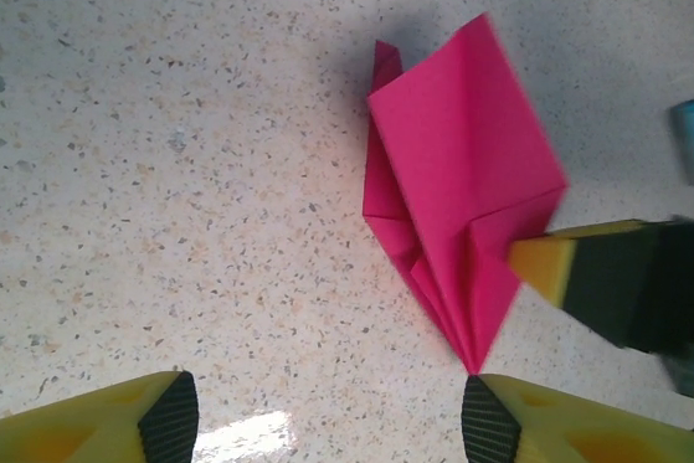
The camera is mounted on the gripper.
the paper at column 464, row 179 fingertip range: 19 cm
